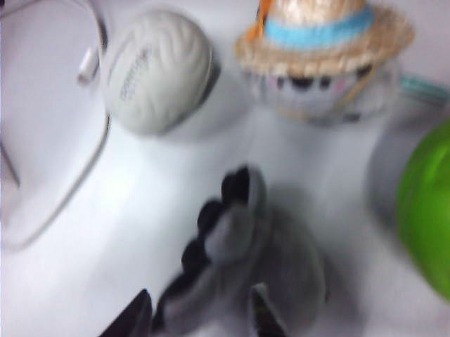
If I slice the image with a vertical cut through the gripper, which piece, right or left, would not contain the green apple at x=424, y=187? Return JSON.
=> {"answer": "left"}
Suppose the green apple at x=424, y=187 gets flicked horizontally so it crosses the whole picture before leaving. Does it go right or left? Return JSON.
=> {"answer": "left"}
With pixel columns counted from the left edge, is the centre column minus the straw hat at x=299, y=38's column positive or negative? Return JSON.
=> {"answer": "negative"}
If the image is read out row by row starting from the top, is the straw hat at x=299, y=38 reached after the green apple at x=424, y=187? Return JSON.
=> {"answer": "no"}
